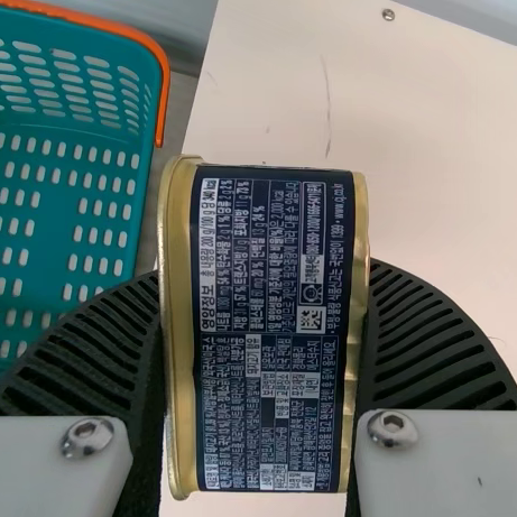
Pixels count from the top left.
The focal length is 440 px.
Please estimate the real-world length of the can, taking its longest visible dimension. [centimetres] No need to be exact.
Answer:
~8 cm
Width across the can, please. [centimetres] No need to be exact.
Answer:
~5 cm
